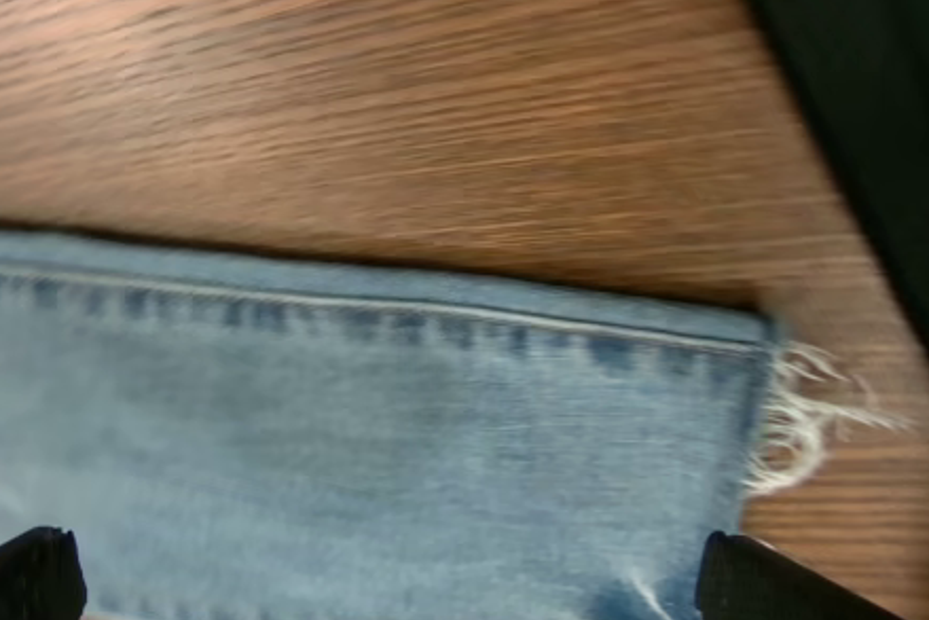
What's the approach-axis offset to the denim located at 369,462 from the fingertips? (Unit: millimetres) 86 millimetres
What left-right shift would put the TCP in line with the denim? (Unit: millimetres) left by 6 millimetres
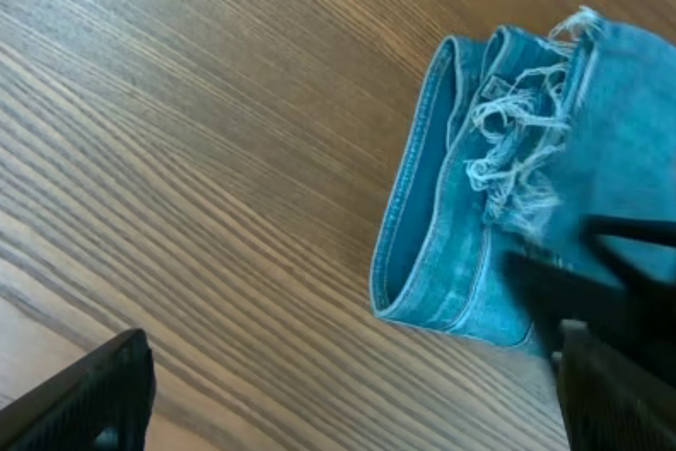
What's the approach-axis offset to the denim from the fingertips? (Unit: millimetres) 201 millimetres
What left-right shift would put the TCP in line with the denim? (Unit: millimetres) right by 105 millimetres
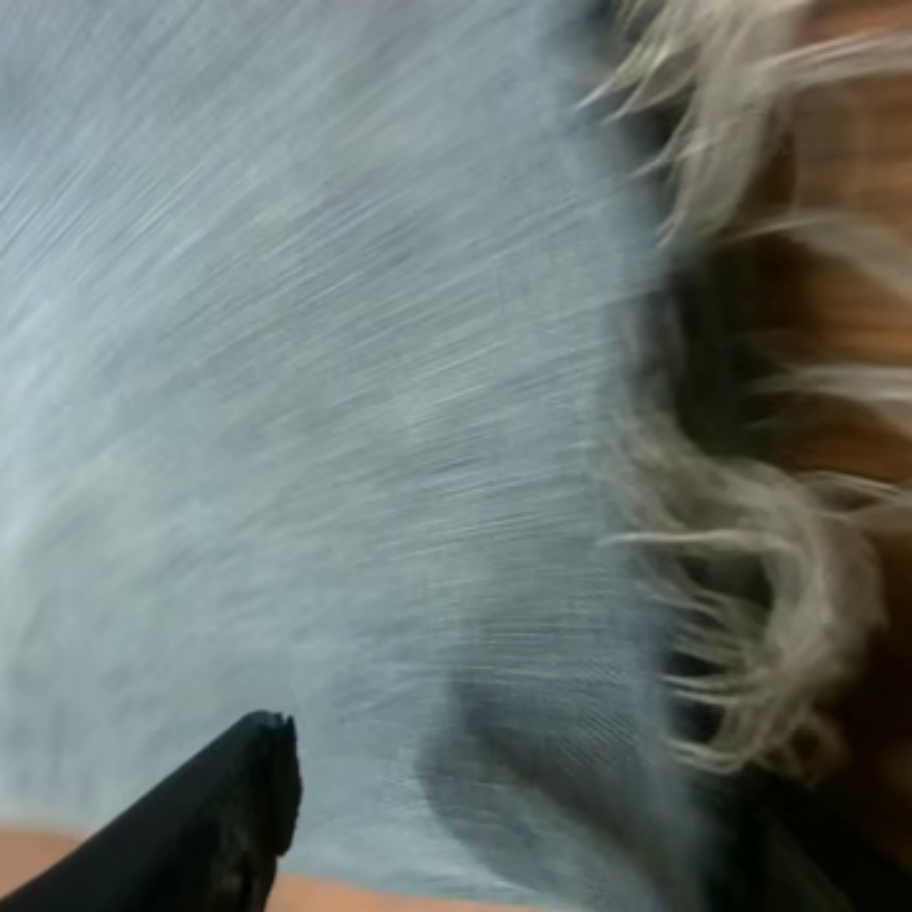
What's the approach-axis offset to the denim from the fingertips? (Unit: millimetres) 62 millimetres
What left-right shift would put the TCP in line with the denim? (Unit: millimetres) left by 59 millimetres
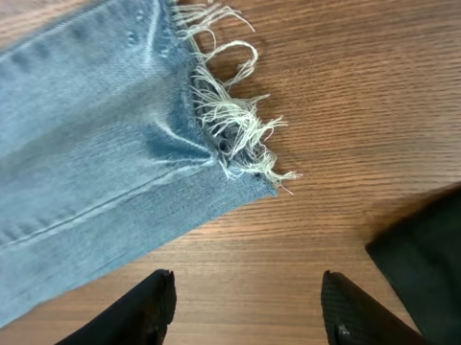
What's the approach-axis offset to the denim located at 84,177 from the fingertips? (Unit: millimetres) 106 millimetres
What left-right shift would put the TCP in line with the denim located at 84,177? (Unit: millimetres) left by 104 millimetres
